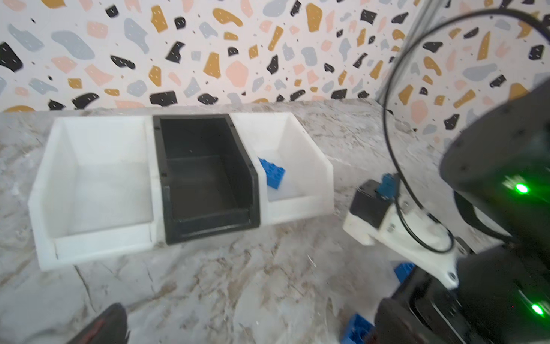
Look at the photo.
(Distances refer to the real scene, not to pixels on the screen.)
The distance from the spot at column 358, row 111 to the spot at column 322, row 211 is 17.0 in.
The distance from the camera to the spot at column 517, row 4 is 23.2 in.
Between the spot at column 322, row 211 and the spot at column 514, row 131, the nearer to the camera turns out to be the spot at column 514, row 131.
